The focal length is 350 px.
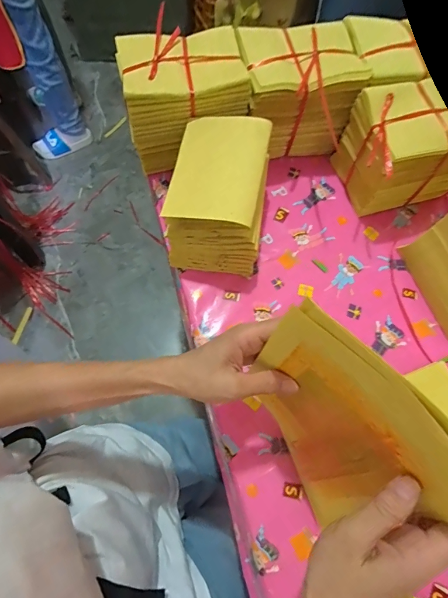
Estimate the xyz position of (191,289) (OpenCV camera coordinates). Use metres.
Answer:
(-0.045, -0.013, 0.493)

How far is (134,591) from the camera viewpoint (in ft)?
1.264

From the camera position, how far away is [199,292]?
1.609 ft

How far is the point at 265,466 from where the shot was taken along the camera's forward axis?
1.346 feet

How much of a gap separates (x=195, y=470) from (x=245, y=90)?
1.846 ft

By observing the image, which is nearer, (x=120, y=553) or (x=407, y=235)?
(x=120, y=553)

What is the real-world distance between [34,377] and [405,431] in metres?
0.307

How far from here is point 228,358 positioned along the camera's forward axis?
303 mm

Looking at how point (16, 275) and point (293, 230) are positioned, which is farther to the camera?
point (16, 275)

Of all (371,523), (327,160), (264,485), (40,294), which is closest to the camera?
(371,523)

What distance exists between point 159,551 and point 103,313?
0.860m

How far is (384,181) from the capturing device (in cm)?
47.3

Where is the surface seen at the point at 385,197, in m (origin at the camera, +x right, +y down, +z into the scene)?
(0.232, -0.146, 0.508)

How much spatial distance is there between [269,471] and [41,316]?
1.070 m

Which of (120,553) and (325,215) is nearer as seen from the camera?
(120,553)

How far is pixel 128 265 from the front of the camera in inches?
51.86

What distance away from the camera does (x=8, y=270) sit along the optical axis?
1.246m

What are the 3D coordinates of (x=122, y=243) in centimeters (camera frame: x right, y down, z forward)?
(-38.6, -21.0, 134.1)

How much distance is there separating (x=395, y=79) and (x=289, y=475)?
53.0 cm

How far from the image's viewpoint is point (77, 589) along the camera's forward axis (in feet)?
0.869

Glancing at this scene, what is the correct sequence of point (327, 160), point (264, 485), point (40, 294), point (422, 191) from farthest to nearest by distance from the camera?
1. point (40, 294)
2. point (327, 160)
3. point (422, 191)
4. point (264, 485)

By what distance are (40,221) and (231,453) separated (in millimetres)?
1257

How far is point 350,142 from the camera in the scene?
1.706ft
